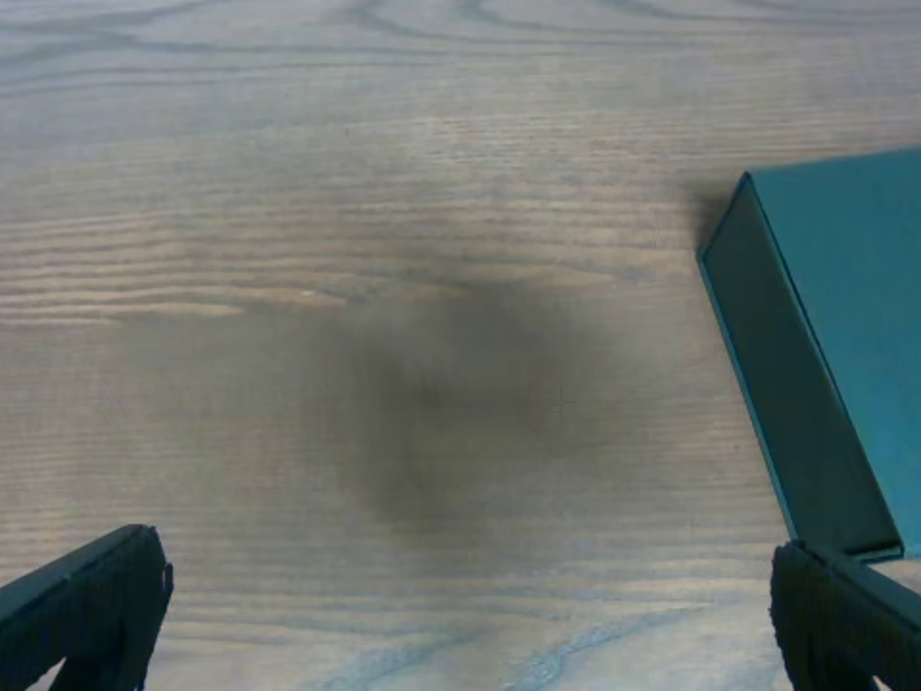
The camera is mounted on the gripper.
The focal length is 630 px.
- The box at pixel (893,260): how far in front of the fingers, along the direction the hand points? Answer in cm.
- That'd be 19.3 centimetres.
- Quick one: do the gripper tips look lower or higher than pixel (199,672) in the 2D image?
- The gripper tips are higher in the 2D image.
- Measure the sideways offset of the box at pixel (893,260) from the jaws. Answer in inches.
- Best guess: 7.4 inches to the right.
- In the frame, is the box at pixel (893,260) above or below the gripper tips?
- In the frame, the box at pixel (893,260) is above the gripper tips.
